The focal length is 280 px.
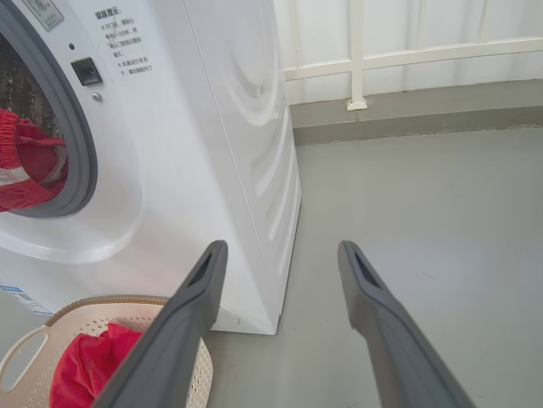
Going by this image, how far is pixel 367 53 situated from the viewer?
102.7 centimetres

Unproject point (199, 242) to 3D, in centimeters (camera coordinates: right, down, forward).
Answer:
(-9.0, 4.8, 34.7)

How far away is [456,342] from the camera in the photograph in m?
0.43

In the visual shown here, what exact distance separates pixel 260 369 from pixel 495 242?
52.2 cm

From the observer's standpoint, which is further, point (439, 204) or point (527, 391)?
point (439, 204)

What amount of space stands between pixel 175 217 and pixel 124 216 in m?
0.09

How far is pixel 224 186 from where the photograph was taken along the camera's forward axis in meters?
0.30

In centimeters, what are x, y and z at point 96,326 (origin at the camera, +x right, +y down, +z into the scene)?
(-31.4, 21.9, 49.3)

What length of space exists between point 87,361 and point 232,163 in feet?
1.10

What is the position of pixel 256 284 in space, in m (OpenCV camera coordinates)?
(-0.022, 0.113, 0.391)

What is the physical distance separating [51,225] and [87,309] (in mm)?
163

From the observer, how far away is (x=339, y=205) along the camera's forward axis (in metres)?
0.75

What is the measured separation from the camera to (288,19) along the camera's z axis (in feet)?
3.18

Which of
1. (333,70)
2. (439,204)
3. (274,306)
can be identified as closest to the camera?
(274,306)

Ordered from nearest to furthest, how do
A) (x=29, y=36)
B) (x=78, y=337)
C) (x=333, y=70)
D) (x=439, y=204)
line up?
1. (x=29, y=36)
2. (x=78, y=337)
3. (x=439, y=204)
4. (x=333, y=70)

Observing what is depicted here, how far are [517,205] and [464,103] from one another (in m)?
0.49

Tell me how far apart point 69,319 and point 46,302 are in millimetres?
151

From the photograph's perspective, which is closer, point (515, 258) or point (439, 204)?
point (515, 258)

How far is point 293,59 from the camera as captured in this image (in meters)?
1.05

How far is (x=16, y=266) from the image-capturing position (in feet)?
1.59

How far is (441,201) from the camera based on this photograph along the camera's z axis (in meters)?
0.69

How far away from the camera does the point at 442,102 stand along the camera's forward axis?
0.99 metres

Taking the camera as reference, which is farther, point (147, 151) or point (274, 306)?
point (274, 306)
